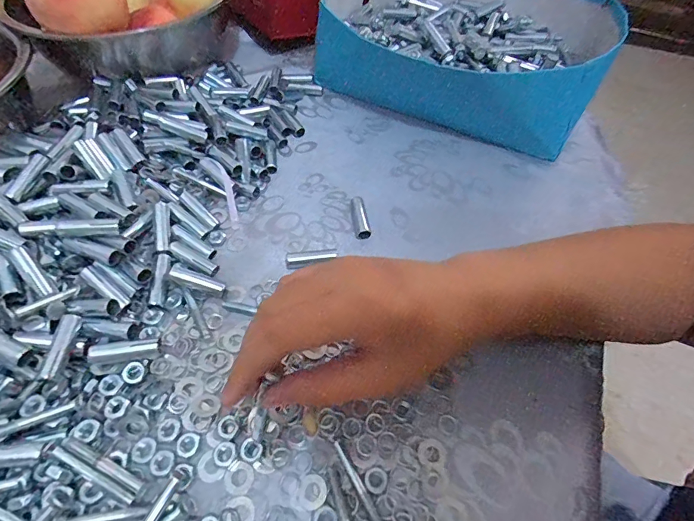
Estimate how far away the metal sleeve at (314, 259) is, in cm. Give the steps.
Edges: (285, 261), (337, 256)
Actual size ≈ 4.1 cm
Apparent size = sqrt((337 - 285)^2 + (261 - 256)^2) = 52 px
Focal length ≈ 420 px
Distance = focal length * actual size / apparent size = 420 * 4.1 / 52 = 33.1 cm
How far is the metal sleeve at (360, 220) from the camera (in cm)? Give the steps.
Edges: (354, 196), (364, 239)
Actual size ≈ 3.7 cm
Apparent size = sqrt((364 - 354)^2 + (239 - 196)^2) = 44 px
Distance = focal length * actual size / apparent size = 420 * 3.7 / 44 = 35.3 cm
